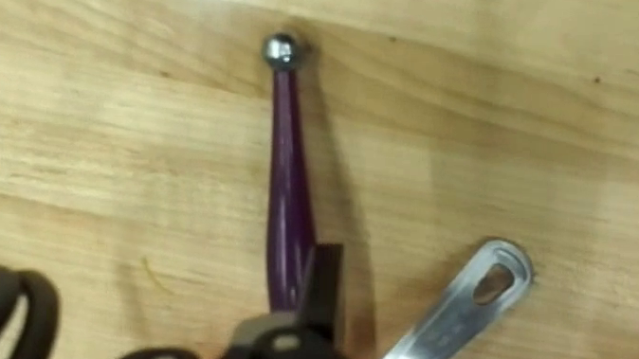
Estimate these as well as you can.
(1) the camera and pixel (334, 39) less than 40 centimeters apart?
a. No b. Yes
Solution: b. Yes
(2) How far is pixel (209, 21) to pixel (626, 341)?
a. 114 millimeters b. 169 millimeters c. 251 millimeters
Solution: b. 169 millimeters
